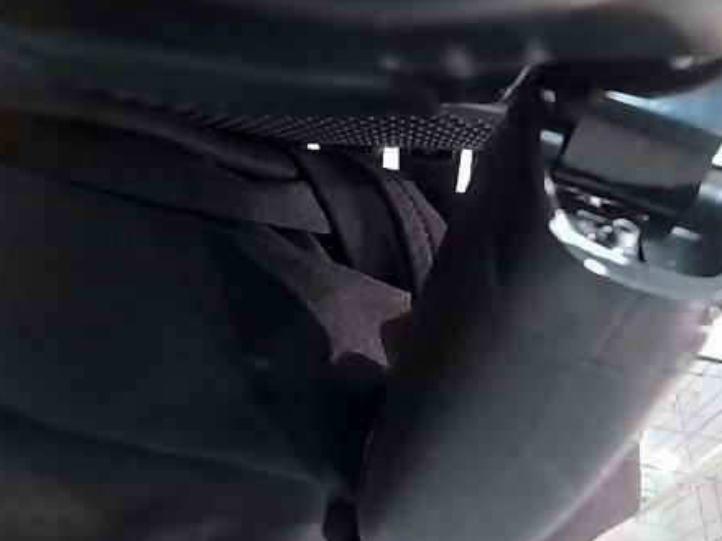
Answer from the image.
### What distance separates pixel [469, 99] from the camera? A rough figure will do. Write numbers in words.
sixty-eight millimetres

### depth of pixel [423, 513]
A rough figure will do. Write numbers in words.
eighty-three millimetres

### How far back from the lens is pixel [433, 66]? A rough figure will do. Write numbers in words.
fifty-seven millimetres

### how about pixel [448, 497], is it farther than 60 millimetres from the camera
yep

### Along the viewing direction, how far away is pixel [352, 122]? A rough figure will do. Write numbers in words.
ninety-two millimetres

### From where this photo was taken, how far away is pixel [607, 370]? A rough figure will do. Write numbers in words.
sixty-seven millimetres

